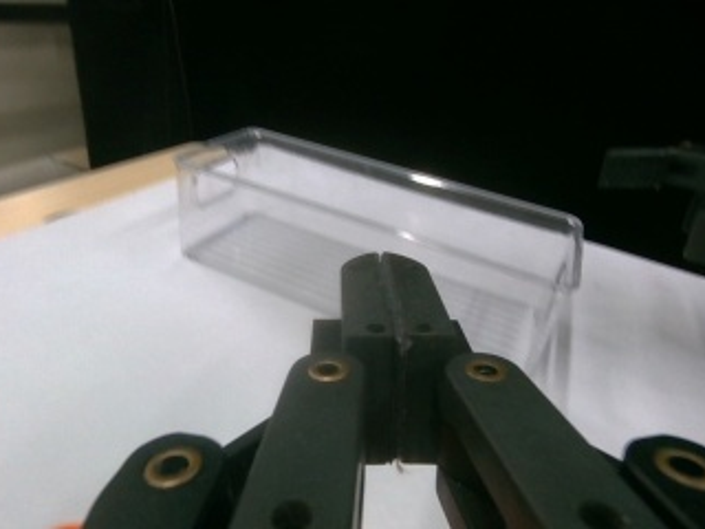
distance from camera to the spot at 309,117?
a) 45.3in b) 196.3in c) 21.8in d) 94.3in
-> a) 45.3in
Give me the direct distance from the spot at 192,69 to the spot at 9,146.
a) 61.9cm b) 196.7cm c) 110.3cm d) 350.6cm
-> a) 61.9cm
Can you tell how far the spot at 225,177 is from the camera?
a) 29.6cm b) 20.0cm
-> a) 29.6cm
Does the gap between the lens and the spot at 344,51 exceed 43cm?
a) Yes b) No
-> a) Yes
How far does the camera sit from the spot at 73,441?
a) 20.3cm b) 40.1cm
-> a) 20.3cm
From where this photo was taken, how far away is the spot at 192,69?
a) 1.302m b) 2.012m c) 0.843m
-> a) 1.302m
